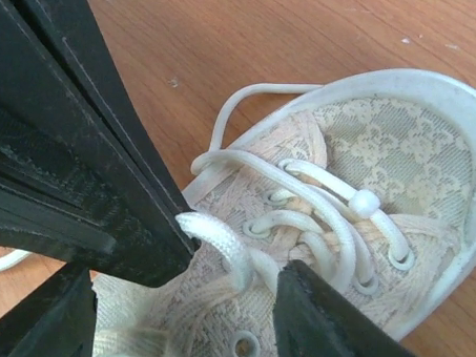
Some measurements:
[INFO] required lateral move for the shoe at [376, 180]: Right.
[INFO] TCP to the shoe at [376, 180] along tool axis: 6.8 cm.
